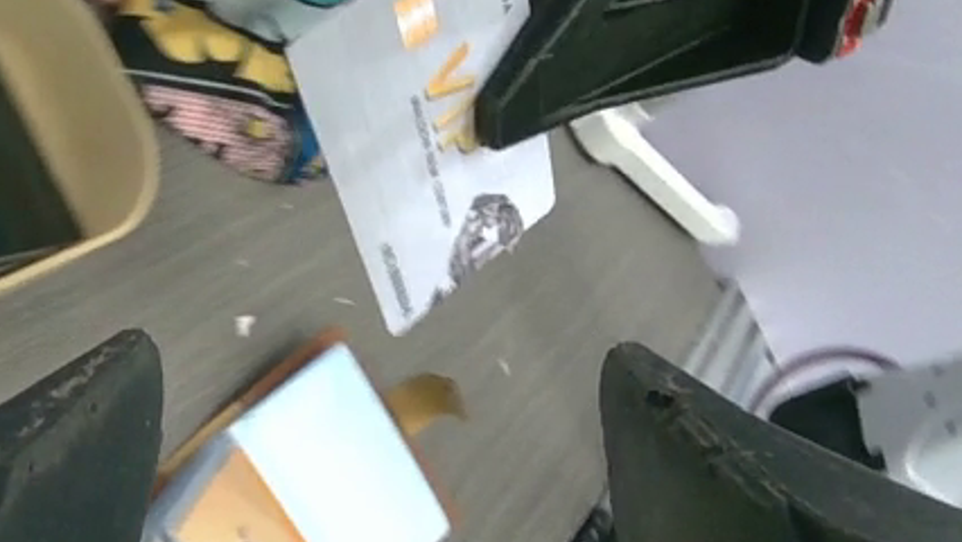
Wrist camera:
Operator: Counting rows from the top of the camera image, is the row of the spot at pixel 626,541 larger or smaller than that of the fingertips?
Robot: larger
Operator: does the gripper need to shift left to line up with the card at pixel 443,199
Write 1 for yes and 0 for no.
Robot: 0
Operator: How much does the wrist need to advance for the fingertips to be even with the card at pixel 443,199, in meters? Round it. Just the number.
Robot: 0.06
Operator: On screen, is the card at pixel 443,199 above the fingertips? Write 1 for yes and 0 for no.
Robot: 1
